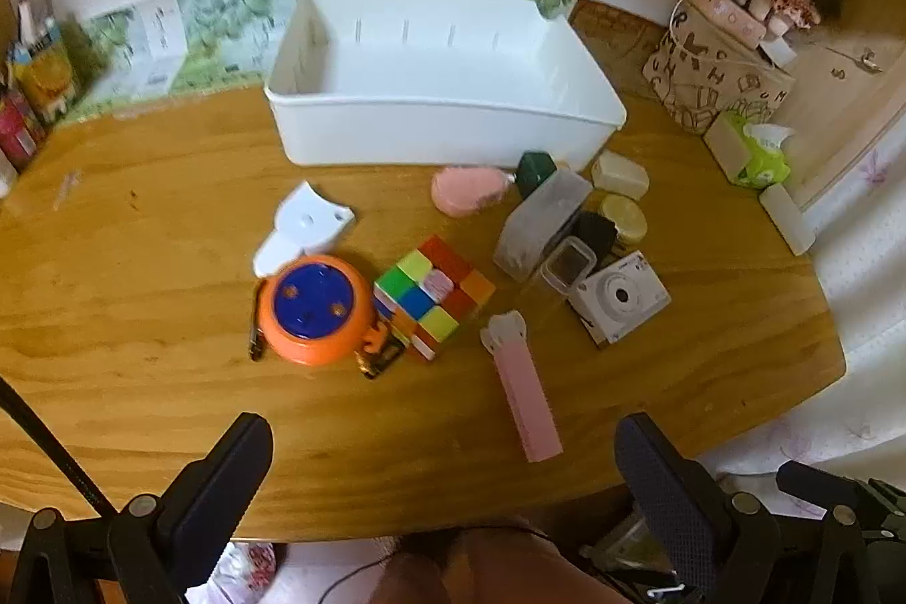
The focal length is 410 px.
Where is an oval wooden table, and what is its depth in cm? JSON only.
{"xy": [105, 373], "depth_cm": 23.1}
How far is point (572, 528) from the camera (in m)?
0.89
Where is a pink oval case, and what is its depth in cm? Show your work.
Pixel: (469, 190)
Endpoints: (429, 192), (506, 192)
Span in the image = 506 - 429 = 77 px
Physical span: about 6.6 cm
Depth = focal length * physical span / span in the image = 410 * 6.6 / 77 = 35.1 cm
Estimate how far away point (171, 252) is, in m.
0.28
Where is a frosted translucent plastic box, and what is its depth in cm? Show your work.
Pixel: (538, 220)
Endpoints: (518, 205), (556, 234)
Span in the image = sqrt((556 - 518)^2 + (234 - 205)^2) = 48 px
Physical span: about 3.4 cm
Depth = focal length * physical span / span in the image = 410 * 3.4 / 48 = 29.0 cm
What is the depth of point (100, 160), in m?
0.31
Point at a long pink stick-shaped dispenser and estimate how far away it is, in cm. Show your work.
Pixel: (522, 380)
Endpoints: (498, 314), (542, 461)
Span in the image = sqrt((542 - 498)^2 + (461 - 314)^2) = 153 px
Physical span: about 10.3 cm
Depth = focal length * physical span / span in the image = 410 * 10.3 / 153 = 27.6 cm
